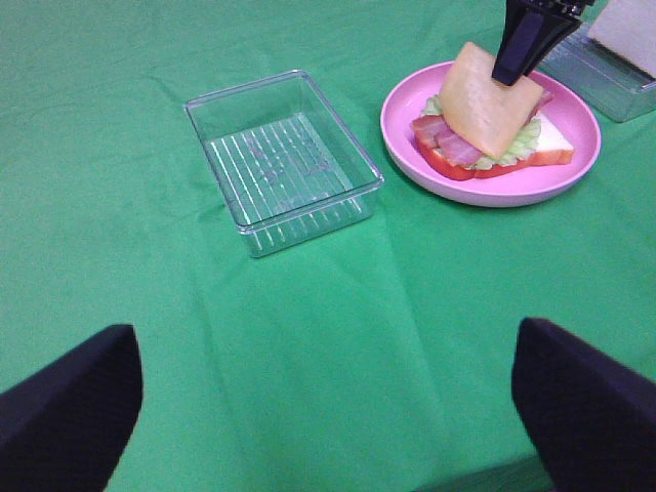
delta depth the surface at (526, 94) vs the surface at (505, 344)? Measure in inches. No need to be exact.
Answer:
~3 inches.
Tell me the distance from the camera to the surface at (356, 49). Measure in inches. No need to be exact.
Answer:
~26 inches.
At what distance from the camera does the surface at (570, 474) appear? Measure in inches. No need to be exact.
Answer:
~4 inches.
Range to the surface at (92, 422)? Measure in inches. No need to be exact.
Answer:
~4 inches.
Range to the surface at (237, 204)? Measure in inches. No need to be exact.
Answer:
~19 inches.
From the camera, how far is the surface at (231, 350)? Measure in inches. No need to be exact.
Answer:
~15 inches.
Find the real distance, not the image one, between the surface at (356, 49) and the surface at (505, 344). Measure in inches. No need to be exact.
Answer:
~17 inches.
